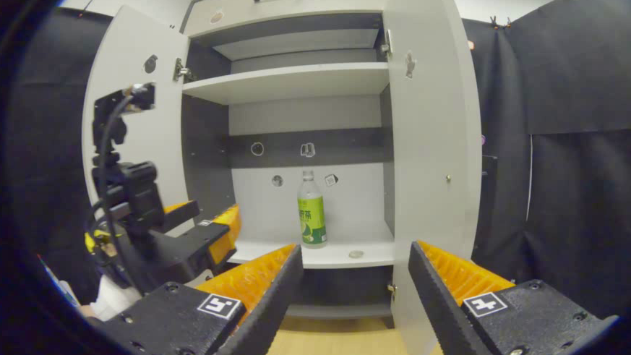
sensor-to-bottle distance	55.7 cm
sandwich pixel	not found
